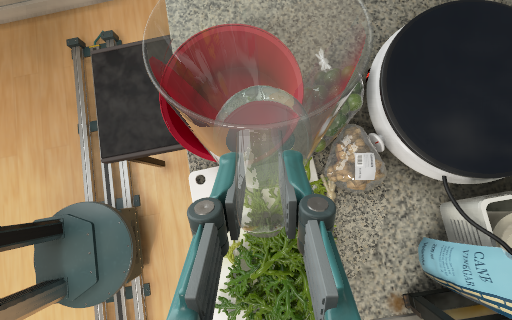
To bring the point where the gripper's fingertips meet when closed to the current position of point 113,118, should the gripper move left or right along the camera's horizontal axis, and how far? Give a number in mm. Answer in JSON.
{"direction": "left", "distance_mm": 510}

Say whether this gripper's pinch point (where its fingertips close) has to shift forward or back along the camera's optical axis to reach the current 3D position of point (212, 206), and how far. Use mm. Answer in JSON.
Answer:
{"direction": "back", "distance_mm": 34}

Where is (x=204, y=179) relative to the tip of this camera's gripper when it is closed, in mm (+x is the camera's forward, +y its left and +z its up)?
(292, 92, -21)

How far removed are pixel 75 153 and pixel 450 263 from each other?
1629 mm

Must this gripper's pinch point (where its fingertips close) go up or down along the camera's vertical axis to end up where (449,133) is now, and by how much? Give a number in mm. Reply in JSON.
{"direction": "up", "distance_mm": 50}

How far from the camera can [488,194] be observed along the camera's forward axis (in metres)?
0.40

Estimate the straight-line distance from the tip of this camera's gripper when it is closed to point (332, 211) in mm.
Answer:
48

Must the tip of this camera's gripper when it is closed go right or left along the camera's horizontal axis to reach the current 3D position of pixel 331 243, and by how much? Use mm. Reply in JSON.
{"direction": "right", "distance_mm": 25}

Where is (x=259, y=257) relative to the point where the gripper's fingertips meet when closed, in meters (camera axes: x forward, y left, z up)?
(0.233, -0.002, -0.132)

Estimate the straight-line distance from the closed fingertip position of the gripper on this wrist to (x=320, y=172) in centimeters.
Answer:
30.2

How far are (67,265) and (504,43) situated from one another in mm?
1457

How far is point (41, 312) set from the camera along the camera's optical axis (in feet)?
4.14

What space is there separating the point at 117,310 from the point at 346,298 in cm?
151.5

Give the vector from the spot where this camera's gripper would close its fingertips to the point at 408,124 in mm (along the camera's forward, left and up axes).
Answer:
(214, -213, 63)

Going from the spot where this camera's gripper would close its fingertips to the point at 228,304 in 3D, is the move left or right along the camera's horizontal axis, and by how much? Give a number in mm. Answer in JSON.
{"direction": "left", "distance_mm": 46}

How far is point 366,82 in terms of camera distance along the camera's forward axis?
43.2cm

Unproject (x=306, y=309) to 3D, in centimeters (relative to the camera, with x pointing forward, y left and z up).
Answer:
(34.8, -7.1, -21.0)

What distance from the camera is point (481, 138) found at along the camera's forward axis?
0.34m

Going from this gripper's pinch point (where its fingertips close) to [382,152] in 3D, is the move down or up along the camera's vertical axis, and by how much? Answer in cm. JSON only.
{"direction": "up", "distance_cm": 2.6}

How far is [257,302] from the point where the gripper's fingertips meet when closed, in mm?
307
